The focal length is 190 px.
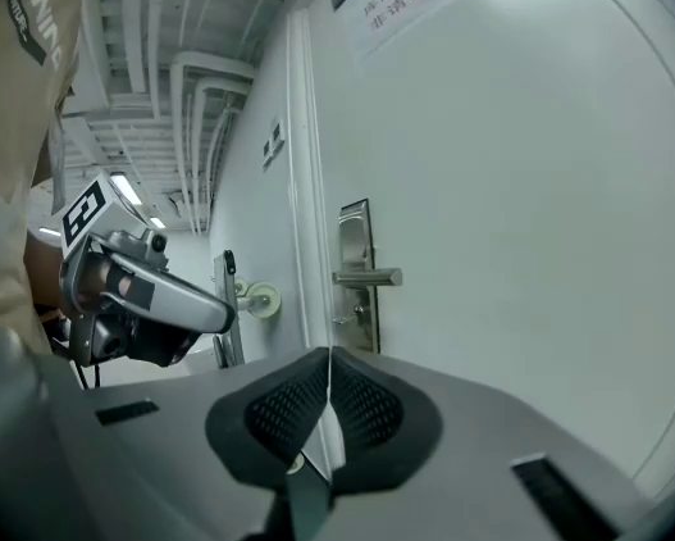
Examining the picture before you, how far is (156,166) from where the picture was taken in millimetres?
1744

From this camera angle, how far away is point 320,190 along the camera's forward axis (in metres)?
0.41

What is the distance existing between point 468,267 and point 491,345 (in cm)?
9.7

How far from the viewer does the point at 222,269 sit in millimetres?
534

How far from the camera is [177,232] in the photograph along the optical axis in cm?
422.8

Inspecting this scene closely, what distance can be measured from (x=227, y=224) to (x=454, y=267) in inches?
74.20

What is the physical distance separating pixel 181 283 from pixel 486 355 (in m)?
0.32

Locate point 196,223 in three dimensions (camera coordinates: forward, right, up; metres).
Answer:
(3.902, -3.374, 1.072)

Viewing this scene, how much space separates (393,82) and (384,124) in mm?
76

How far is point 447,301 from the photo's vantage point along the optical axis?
0.23 metres

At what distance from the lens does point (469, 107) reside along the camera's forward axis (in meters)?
0.16

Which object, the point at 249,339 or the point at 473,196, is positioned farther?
the point at 249,339

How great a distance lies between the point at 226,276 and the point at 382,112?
21.65 inches

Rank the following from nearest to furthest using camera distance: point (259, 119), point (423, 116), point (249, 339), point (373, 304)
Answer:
point (423, 116)
point (373, 304)
point (259, 119)
point (249, 339)

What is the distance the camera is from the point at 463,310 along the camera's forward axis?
0.21 m

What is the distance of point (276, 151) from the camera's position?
23.21 inches

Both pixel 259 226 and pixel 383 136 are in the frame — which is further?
pixel 259 226

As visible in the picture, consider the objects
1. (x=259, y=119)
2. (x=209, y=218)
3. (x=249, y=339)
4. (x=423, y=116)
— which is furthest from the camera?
(x=209, y=218)

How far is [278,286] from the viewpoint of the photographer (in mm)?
675

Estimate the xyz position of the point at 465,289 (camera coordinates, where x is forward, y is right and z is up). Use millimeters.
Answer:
(210, 153, -24)

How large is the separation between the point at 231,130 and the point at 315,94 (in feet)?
5.39

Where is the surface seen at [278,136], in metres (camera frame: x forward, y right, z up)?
(0.542, -0.196, 0.446)
